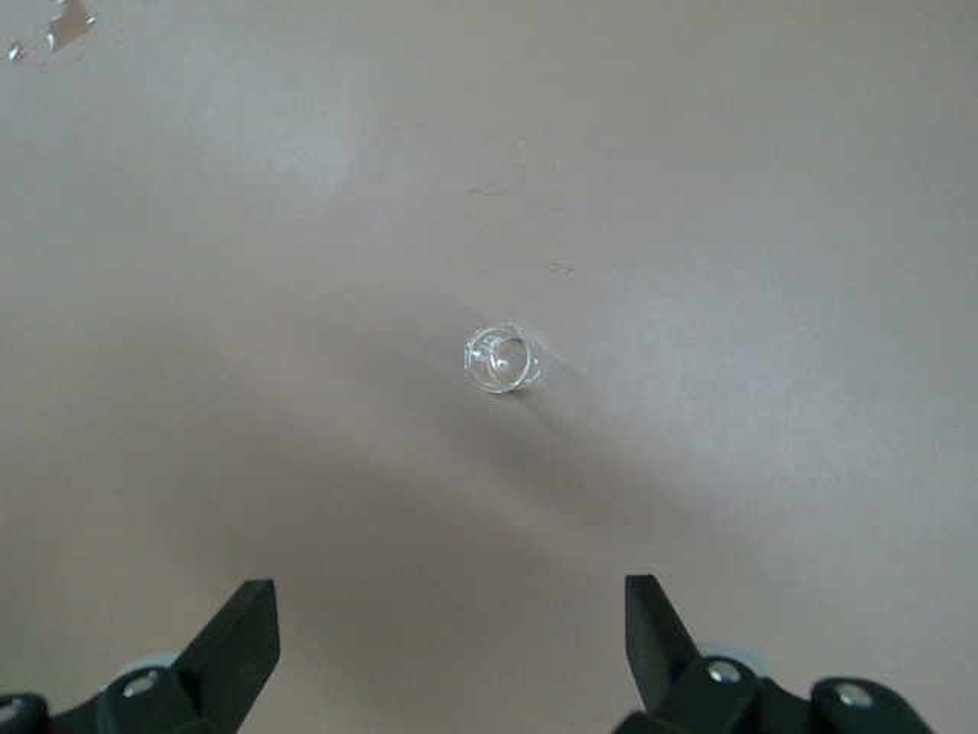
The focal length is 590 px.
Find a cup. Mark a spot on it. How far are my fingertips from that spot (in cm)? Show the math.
Where the fingertips would meet: at (453, 584), depth: about 16.4 cm
Cup: at (500, 360), depth: about 47.8 cm
Ahead = object depth - fingertip depth = 47.8 - 16.4 = 31.4 cm
Right of the fingertips: about 1.7 cm
Down from the fingertips: about -6.7 cm
Straight-line distance = sqrt(ahead^2 + right^2 + down^2) = sqrt(31.4^2 + 1.7^2 + (-6.7)^2) = 32.2 cm
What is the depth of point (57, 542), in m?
0.590
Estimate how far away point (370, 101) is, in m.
0.521
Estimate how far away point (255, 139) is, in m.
0.551
